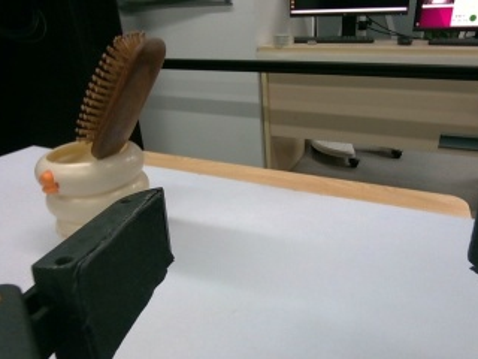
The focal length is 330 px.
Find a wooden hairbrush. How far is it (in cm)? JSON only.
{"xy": [130, 63], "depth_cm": 27.3}
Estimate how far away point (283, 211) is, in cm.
41.3
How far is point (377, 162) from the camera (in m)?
2.095
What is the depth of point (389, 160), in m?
2.125
